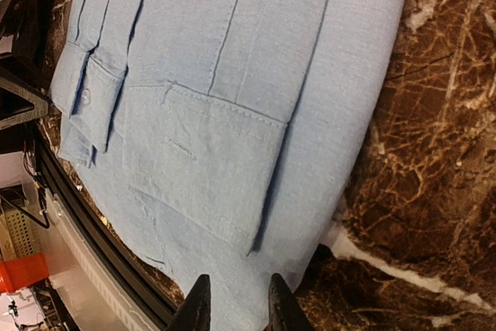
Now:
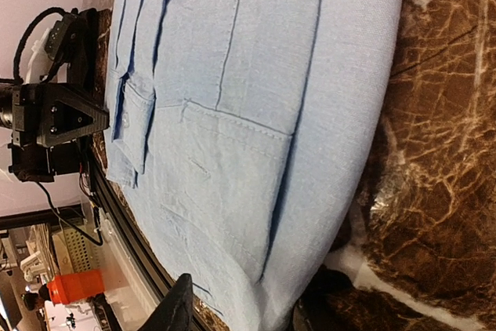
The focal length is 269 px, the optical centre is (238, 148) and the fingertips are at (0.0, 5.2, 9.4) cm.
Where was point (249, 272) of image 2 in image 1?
[240, 246]
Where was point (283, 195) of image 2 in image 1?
[277, 176]
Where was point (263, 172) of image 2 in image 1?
[259, 155]
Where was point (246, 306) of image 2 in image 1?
[228, 279]
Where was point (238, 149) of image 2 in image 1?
[232, 133]
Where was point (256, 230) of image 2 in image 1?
[249, 208]
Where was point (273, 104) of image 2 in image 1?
[272, 95]
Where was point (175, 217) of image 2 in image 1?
[144, 198]
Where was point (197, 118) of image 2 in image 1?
[184, 101]
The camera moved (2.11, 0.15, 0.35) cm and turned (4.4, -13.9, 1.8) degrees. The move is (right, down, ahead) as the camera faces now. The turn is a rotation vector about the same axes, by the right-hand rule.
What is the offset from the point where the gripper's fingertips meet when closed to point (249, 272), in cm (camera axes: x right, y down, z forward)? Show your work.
Same point in image 1: (240, 246)
Lens distortion: small
Without the rotation = (240, 246) rotated by (-4.4, 13.9, -1.8) degrees = (312, 273)
Disparity in x = 312 - 249 = 63 px
Pixels from centre = 312 - 238 = 74 px
Depth = (focal length * move right - pixels from centre * move ahead) / disparity = (269 * 2.11 - 74 * 0.35) / 63 = (567.59 - 25.9) / 63 = 541.69 / 63 = 8.6 cm
Right of the camera: about 0.4 cm
Down from the camera: about 4.3 cm
From the fingertips = (right, down, depth) - fingertips = (0.4, 4.3, 8.6) - (0.0, 5.2, 9.4) = (0.4, -0.9, -0.8) cm
Between the fingers? maybe
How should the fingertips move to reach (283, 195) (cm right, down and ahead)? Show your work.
Same point in image 1: (277, 176)
Lens distortion: small
Without the rotation = (277, 176) rotated by (-4.4, 13.9, -1.8) degrees = (350, 197)
Disparity in x = 350 - 283 = 67 px
Pixels from centre = 350 - 238 = 112 px
Depth = (focal length * move right - pixels from centre * move ahead) / disparity = (269 * 2.11 - 112 * 0.35) / 67 = (567.59 - 39.2) / 67 = 528.39 / 67 = 7.9 cm
Right of the camera = (x - centre x) * depth / focal length = (283 - 238) * 7.9 / 269 = 1.3 cm
Down from the camera = (y - centre y) * depth / focal length = (195 - 148) * 7.9 / 269 = 1.4 cm
From the fingertips = (right, down, depth) - fingertips = (1.3, 1.4, 7.9) - (0.0, 5.2, 9.4) = (1.3, -3.8, -1.5) cm
Between the fingers? no
